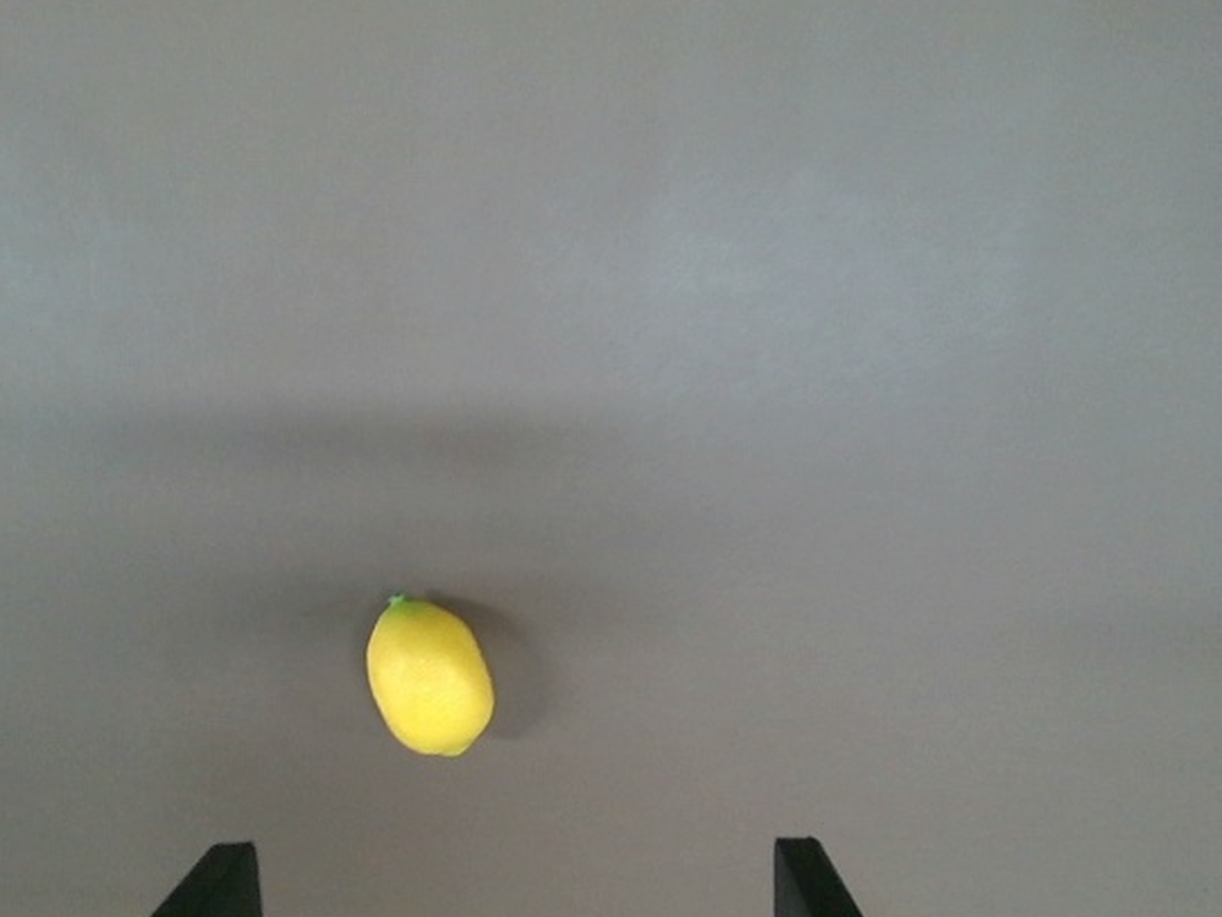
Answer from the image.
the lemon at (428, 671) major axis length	3.5 inches
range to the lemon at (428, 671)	17.8 inches
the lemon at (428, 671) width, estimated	2.3 inches
